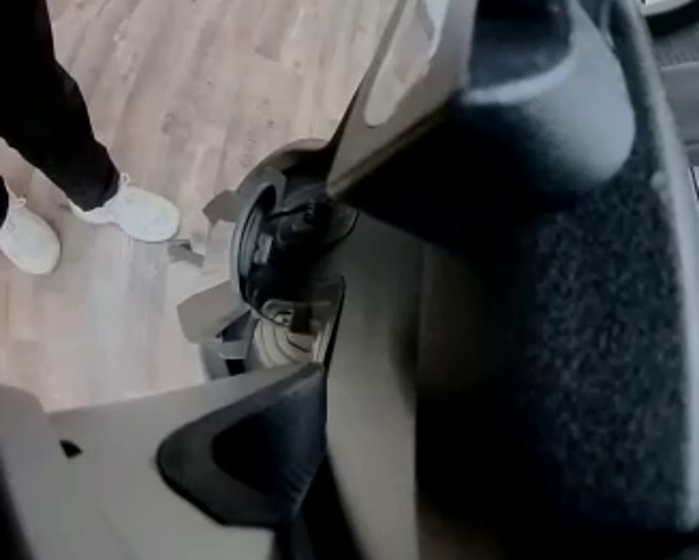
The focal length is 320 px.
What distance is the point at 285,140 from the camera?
99.6 cm

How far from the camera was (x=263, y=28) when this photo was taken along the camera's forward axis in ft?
3.06

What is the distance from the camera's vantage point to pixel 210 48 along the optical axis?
0.86 meters

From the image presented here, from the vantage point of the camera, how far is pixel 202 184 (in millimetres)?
881

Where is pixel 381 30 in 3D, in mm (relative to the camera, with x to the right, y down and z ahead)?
(70, -1086, 1182)

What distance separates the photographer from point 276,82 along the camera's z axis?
38.23 inches

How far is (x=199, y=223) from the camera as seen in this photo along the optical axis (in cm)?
88.2

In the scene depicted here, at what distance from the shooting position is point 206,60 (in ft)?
2.81

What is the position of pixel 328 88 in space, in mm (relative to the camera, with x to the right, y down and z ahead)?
(-113, -673, 1067)

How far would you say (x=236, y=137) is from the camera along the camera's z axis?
0.92 meters

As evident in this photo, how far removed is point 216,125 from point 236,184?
7.19 inches

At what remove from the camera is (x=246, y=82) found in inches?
36.35

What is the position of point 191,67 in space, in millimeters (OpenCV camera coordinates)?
(-503, -578, 836)
